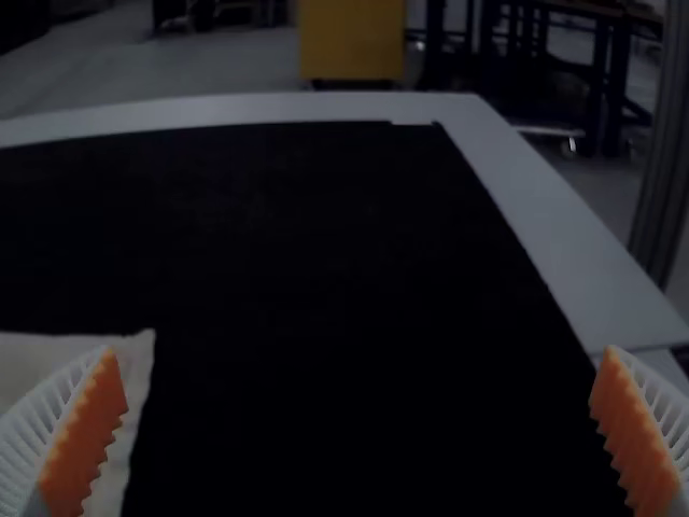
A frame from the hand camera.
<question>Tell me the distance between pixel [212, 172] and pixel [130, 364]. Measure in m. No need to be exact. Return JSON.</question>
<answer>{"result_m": 0.36}</answer>
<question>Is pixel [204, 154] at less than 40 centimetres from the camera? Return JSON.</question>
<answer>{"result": false}</answer>
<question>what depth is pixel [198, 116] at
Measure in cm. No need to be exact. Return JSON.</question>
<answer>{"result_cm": 93}</answer>
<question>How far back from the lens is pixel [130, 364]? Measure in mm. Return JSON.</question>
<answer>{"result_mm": 390}</answer>
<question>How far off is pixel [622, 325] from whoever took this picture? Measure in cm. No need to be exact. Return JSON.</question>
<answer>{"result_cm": 46}</answer>
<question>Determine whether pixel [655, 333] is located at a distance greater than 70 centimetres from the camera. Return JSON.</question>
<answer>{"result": false}</answer>
